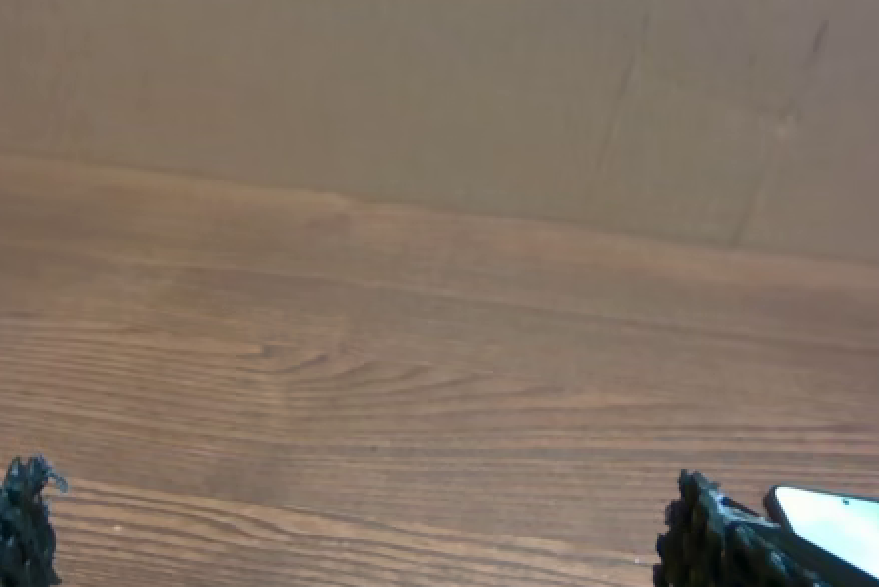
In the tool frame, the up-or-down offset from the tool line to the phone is 17.4 centimetres down.
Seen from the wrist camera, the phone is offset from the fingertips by 24.7 centimetres right.
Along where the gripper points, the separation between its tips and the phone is 16.0 centimetres.
